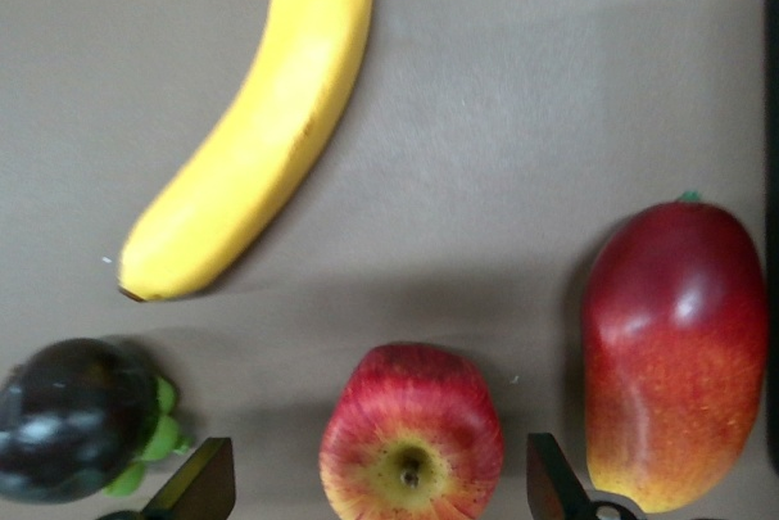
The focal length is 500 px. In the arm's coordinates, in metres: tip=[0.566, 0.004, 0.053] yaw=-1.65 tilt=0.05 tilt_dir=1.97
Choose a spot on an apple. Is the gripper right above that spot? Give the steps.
Apple: at (412, 448)
Where the gripper would land: (384, 442)
Gap right in the image ≈ 0.009 m
Gap up in the image ≈ -0.003 m
Image right, in the arm's axes = (cos(yaw), sin(yaw)) = (cos(-1.65), sin(-1.65)) = (-0.079, -0.997)
Image up, in the arm's axes = (-sin(yaw), cos(yaw)) = (0.997, -0.079)
Move = gap right × image right + gap up × image up = 0.009 × (-0.079, -0.997) + (-0.003) × (0.997, -0.079) = (-0.004, -0.009) m
Goal = tip + move = (0.566, 0.004) + (-0.004, -0.009) = (0.562, -0.005) m
Distance to move = √((-0.004)² + (-0.009)²) = 0.010 m
Lined up (within 0.02 m)? 0.010 < 0.02, so yes
